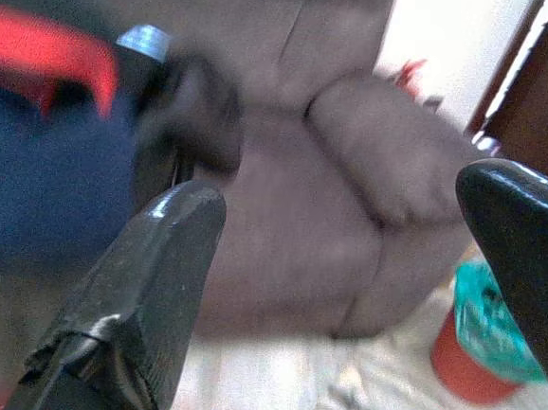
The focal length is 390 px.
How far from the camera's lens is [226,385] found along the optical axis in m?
0.840

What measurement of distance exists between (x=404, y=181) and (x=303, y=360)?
0.499 m

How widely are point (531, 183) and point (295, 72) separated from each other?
964 mm

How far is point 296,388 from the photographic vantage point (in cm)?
86.2

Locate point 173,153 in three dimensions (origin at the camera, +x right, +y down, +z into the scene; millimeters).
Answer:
(-67, -35, 262)

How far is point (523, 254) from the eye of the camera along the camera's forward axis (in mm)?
77

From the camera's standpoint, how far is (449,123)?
0.813 meters

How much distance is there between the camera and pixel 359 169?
79.9 cm

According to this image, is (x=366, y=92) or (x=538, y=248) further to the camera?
(x=366, y=92)

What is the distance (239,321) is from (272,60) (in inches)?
24.64

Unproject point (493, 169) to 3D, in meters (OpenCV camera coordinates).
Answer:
(0.051, -0.008, 0.088)

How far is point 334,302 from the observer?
0.816 meters

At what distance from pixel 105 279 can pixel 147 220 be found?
0.046ft

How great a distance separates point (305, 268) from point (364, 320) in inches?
11.14

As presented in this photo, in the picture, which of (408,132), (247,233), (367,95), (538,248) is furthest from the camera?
(367,95)

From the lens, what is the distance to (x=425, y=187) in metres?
0.686

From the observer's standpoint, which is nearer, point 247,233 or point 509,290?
point 509,290

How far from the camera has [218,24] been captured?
0.911 m

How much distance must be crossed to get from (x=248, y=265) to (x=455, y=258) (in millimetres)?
466

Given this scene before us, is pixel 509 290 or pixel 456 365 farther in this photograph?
pixel 456 365

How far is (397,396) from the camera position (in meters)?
0.891

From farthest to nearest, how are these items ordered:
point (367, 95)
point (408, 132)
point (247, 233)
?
point (367, 95) → point (408, 132) → point (247, 233)

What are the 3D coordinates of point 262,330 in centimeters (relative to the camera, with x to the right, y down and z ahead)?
(-2.4, 27.5, 85.0)
